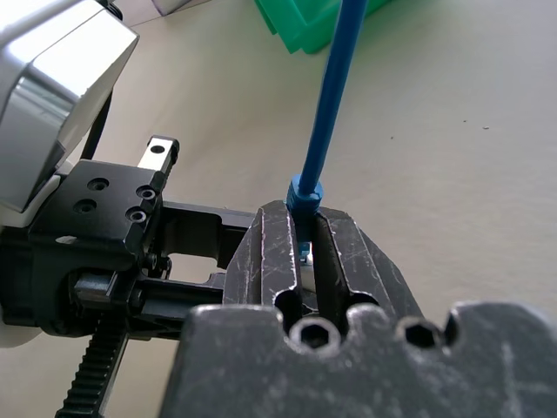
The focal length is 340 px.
Can you tell if pixel (x=161, y=206) is closer to the camera than pixel (x=18, y=53)? -> no
Tell me the distance from the viewpoint to pixel (x=158, y=217). Measure in inches. -> Pixel (x=158, y=217) sits about 4.7 in away.
How far does the camera sit from pixel (x=269, y=163) (inches)? -> Looks like 7.4 in.
What is the distance between pixel (x=158, y=217) and pixel (x=29, y=86), measured point to point (inches)? -> About 2.3 in, straight-line.
